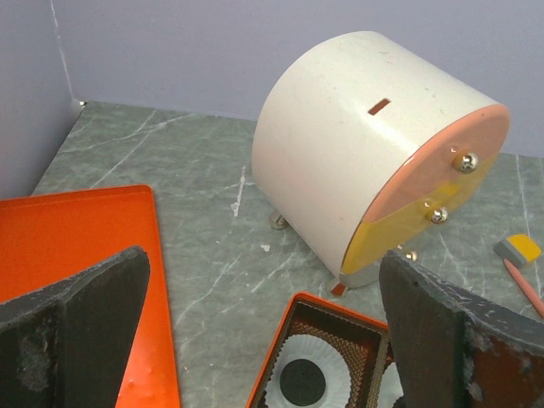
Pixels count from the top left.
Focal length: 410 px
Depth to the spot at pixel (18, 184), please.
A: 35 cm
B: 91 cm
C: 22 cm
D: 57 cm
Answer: D: 57 cm
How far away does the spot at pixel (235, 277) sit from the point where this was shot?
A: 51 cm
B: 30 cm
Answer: A: 51 cm
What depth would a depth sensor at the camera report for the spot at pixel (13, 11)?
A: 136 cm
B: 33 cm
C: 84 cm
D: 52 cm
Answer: D: 52 cm
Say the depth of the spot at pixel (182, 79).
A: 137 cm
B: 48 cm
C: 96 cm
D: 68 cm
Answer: D: 68 cm
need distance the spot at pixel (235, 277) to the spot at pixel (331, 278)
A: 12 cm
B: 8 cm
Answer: A: 12 cm
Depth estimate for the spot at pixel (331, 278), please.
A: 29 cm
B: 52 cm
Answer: B: 52 cm
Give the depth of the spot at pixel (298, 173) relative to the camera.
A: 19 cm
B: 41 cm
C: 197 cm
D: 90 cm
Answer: B: 41 cm
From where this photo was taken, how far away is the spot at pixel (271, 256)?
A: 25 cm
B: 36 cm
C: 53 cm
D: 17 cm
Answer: C: 53 cm
